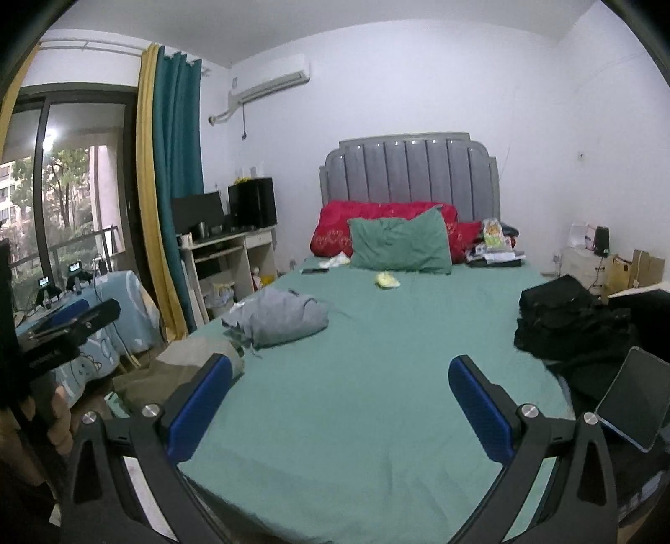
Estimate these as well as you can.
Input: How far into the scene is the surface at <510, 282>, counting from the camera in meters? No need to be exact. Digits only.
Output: 1.1
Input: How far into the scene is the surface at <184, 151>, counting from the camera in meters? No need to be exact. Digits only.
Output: 1.8
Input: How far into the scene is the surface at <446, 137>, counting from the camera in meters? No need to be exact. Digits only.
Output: 1.8
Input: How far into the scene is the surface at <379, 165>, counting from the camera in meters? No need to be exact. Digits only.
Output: 2.0
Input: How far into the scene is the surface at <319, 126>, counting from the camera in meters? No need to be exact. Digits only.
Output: 2.1
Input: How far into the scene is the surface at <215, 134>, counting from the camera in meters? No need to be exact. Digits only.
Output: 2.2
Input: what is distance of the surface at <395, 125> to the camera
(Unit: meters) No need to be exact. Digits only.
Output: 1.9
